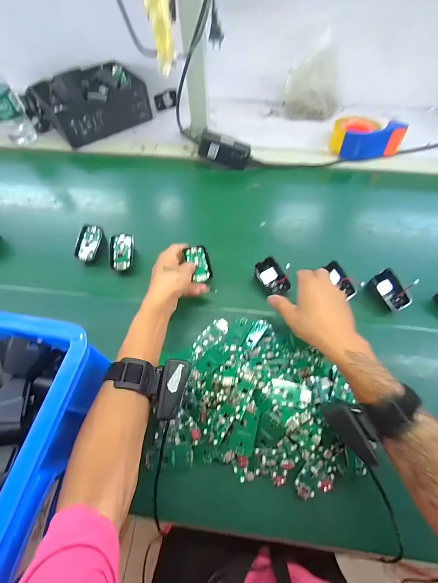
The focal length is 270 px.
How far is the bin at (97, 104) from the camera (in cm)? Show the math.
Edges: (47, 120), (144, 82)
Real size ≈ 27.3 cm
Size in the image = sqrt((144 - 47)^2 + (120 - 82)^2) = 104 px
Distance from the camera = focal length * real size / size in the image = 270 * 27.3 / 104 = 70.9 cm
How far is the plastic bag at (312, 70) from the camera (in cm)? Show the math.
Edges: (327, 29), (327, 119)
Real size ≈ 23.2 cm
Size in the image = 119 - 29 = 90 px
Distance from the camera = focal length * real size / size in the image = 270 * 23.2 / 90 = 69.6 cm
